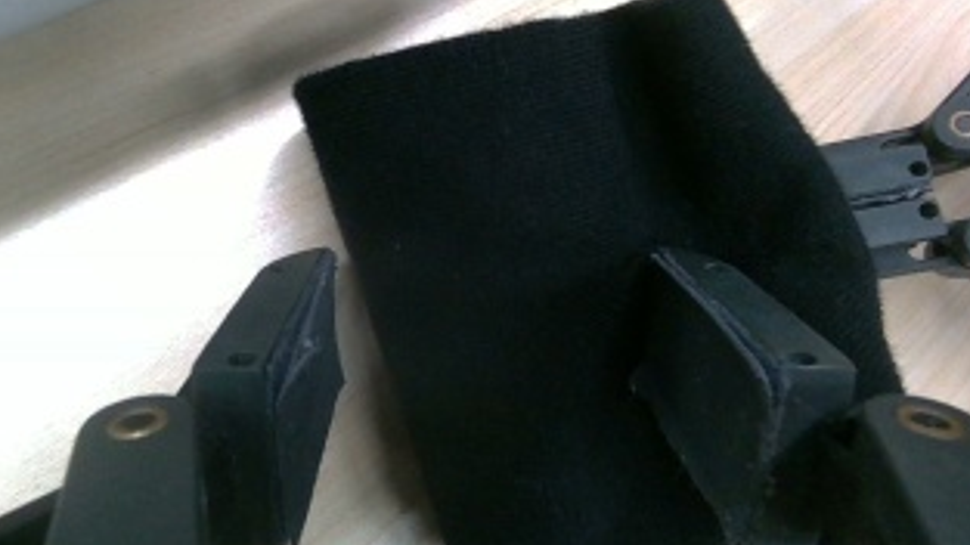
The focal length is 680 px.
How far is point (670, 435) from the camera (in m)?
0.084
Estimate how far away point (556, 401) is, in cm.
8.9
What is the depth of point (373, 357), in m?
0.123
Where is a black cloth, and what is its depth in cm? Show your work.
Location: (540, 147)
Edges: (397, 378), (852, 226)
Size in pixels = sqrt((852 - 397)^2 + (378 - 226)^2) = 480 px
True size ≈ 6.4 cm
Distance = focal length * true size / size in pixels = 680 * 6.4 / 480 = 9.1 cm
